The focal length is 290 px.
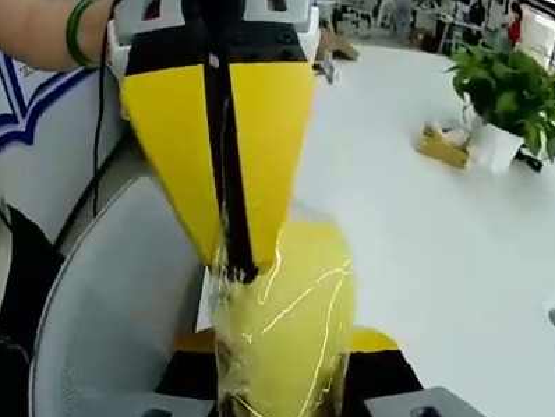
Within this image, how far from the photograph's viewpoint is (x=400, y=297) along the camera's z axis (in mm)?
401

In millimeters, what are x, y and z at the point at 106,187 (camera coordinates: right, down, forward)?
(-1210, -135, 1832)

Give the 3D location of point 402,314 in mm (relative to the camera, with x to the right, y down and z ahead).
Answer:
(179, 156, 380)

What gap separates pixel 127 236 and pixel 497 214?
691 mm

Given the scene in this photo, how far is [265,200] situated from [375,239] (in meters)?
0.456

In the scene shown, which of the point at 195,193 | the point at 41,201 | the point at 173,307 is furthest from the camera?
the point at 41,201

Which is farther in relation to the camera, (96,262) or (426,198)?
(426,198)

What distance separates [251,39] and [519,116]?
0.681 metres

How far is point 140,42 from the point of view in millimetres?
73

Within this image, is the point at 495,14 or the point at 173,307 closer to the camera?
the point at 173,307

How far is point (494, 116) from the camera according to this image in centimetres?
52.1

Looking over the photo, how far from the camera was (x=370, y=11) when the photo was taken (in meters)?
4.593

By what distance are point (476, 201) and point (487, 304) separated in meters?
0.263

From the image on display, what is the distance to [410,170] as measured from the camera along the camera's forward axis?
24.41 inches

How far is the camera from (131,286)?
1.130ft

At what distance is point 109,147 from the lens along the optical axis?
79.33 inches

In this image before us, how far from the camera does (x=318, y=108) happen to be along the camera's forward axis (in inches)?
33.43

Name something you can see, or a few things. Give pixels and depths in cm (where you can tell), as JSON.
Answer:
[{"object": "white table", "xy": [467, 269], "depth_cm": 42.3}, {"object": "potted plant", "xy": [509, 102], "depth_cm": 43.3}, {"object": "green band", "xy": [74, 31]}, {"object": "yellow block", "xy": [283, 353]}]
